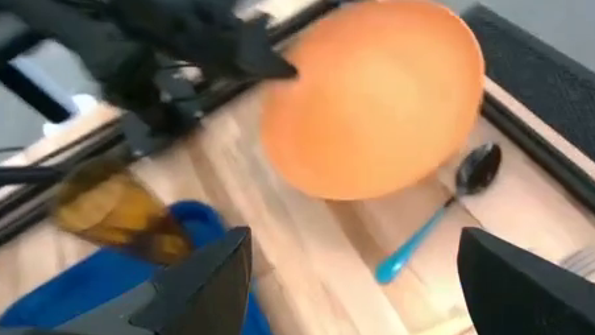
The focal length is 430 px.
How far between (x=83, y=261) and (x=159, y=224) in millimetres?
169

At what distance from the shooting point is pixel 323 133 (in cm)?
49.4

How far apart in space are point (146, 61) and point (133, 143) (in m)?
0.153

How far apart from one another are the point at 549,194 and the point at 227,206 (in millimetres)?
398

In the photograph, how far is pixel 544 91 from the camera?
82.9 cm

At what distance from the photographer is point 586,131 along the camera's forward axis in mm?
765

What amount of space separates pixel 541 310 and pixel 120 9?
1.414 feet

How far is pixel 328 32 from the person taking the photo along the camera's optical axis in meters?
0.525

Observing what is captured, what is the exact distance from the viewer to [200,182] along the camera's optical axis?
624 mm

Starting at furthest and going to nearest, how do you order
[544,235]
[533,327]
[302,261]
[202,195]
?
[202,195] > [302,261] > [544,235] > [533,327]

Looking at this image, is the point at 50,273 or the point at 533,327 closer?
the point at 533,327

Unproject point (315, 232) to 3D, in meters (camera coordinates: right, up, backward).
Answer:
(0.022, -0.081, -0.523)

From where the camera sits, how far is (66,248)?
0.637 m

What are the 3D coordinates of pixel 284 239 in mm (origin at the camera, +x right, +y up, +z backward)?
(-15, -90, -531)

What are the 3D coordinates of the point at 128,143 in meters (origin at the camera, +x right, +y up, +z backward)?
(-0.268, 0.038, -0.683)

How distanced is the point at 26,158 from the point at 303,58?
564 millimetres

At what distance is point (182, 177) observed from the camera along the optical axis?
0.640 meters

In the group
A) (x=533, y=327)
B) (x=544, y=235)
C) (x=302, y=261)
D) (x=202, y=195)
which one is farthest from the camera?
(x=202, y=195)

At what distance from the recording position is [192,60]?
0.456m

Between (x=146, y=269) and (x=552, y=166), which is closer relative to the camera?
(x=552, y=166)

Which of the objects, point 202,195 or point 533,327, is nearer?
point 533,327

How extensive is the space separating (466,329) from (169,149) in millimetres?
496

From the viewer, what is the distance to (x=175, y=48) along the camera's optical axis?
442 mm
